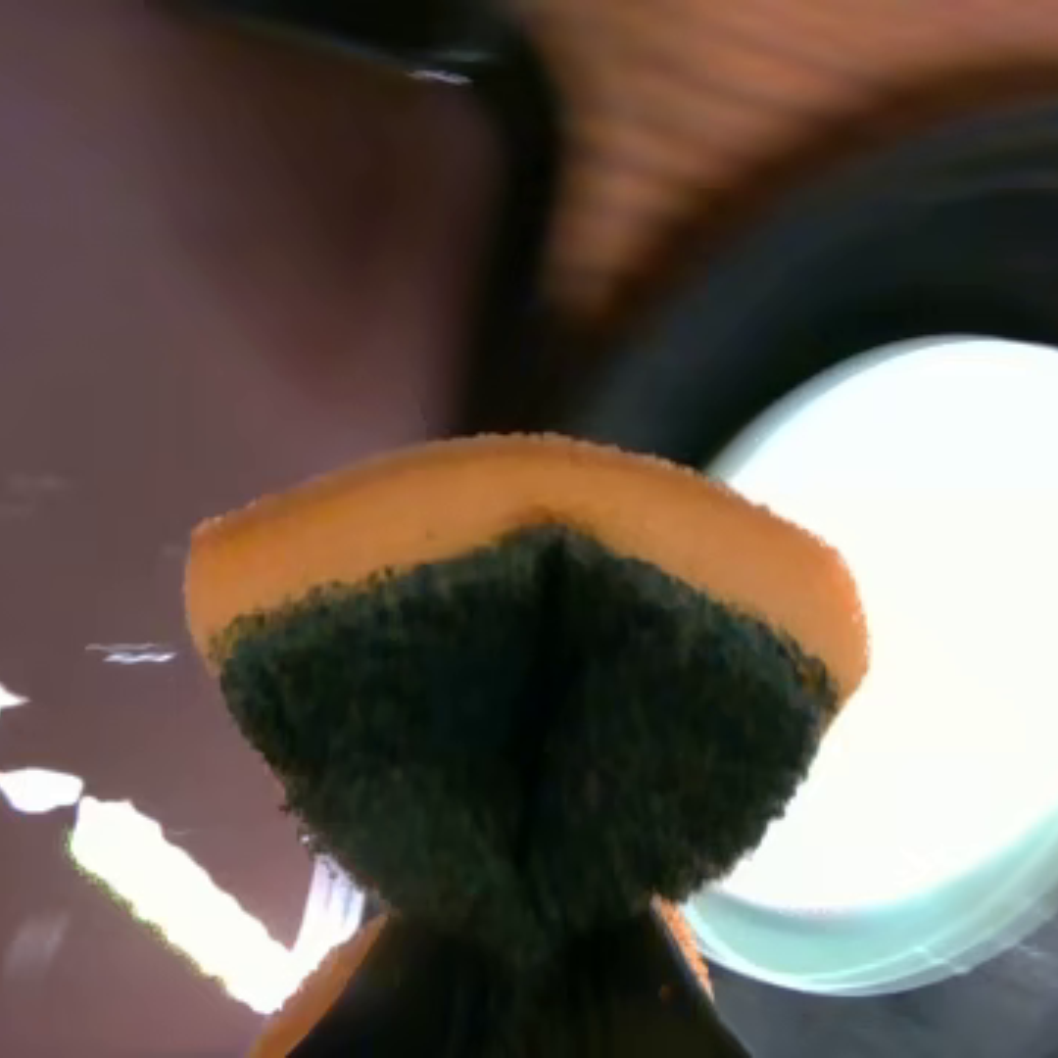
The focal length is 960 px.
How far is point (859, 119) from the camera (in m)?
0.231
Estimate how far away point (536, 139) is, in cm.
20.5
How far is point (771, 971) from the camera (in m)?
0.286
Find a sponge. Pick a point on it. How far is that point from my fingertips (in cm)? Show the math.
Where the fingertips would meet: pixel (519, 868), depth ≈ 9.5 cm
Sponge: pixel (530, 642), depth ≈ 7.4 cm
Ahead = object depth - fingertip depth = 7.4 - 9.5 = -2.1 cm
Right of the fingertips ≈ 0.1 cm
Down from the fingertips ≈ -2.5 cm
Straight-line distance = √(ahead² + right² + down²) = √((-2.1)² + 0.1² + (-2.5)²) = 3.3 cm
